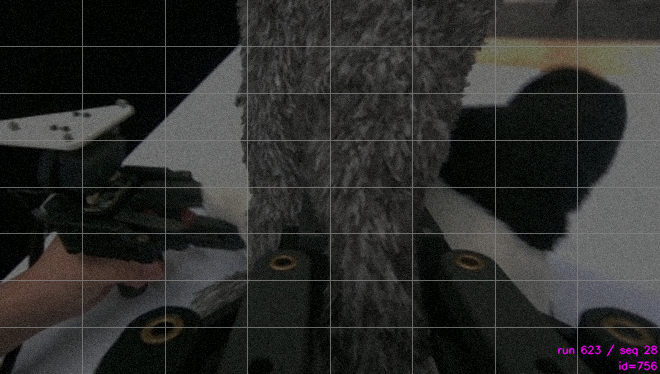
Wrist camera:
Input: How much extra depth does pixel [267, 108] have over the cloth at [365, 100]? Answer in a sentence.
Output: It's 2.3 cm farther away.
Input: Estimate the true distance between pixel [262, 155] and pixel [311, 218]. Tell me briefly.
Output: Roughly 3.0 cm.
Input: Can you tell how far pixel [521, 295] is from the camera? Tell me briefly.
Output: 6.2 cm.
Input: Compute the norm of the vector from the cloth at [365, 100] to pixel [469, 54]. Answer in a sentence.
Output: I'd say 2.6 cm.
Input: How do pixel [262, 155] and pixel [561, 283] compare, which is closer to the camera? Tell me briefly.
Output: Should be pixel [262, 155].
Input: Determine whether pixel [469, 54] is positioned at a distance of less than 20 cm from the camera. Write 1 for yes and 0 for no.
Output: 1
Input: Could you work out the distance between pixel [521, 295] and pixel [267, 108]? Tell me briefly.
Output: ~7.9 cm
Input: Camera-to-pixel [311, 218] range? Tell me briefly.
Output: Maybe 8.7 cm.
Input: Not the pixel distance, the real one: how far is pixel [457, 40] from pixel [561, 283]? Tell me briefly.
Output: Straight line: 19.6 cm.
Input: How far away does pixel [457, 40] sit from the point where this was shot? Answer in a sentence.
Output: It's roughly 7.6 cm from the lens.
